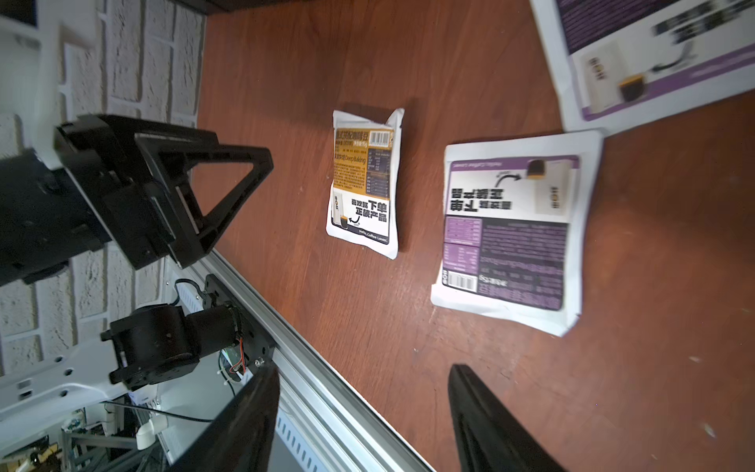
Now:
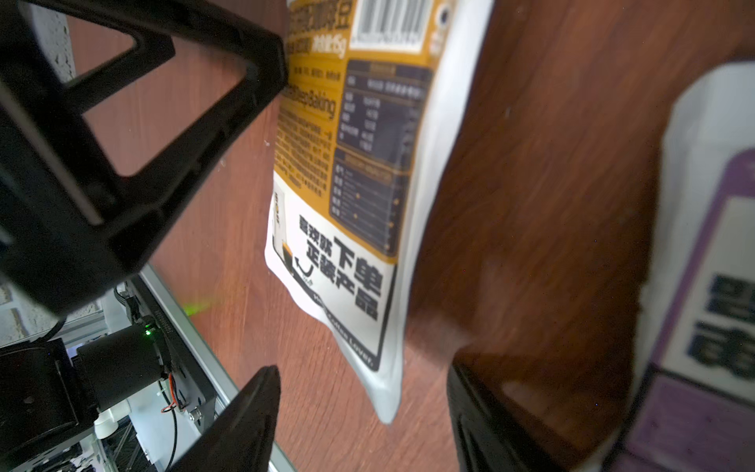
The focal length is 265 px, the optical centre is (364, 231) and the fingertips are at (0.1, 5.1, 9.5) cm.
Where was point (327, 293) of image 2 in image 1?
[367, 223]
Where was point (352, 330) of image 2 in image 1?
[377, 232]
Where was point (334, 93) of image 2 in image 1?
[364, 156]
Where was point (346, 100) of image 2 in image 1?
[369, 158]
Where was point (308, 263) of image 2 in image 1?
[357, 216]
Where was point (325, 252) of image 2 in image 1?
[364, 207]
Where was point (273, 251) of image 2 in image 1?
[331, 225]
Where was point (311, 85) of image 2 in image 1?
[354, 154]
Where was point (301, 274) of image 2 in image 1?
[352, 224]
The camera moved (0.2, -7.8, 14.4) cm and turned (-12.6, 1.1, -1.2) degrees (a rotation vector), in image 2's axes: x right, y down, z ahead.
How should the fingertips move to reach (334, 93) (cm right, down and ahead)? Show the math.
In image 1: (364, 156)
Lens distortion: small, but non-square pixels can throw off triangulation
Depth by eye ~ 8.1 cm
Right of the camera ~ -0.9 cm
Down from the camera ~ -4.0 cm
From the fingertips = (right, down, depth) - fingertips = (-0.9, -4.0, 8.1) - (0.1, 5.1, 9.5) = (-1.0, -9.1, -1.4) cm
Would the fingertips close on that exact spot? no
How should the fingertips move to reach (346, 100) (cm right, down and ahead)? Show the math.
In image 1: (369, 158)
Lens distortion: small, but non-square pixels can throw off triangulation
Depth by eye ~ 7.8 cm
Right of the camera ~ -0.5 cm
Down from the camera ~ -3.6 cm
From the fingertips = (right, down, depth) - fingertips = (-0.5, -3.6, 7.8) - (0.1, 5.1, 9.5) = (-0.6, -8.7, -1.7) cm
Would the fingertips close on that exact spot? no
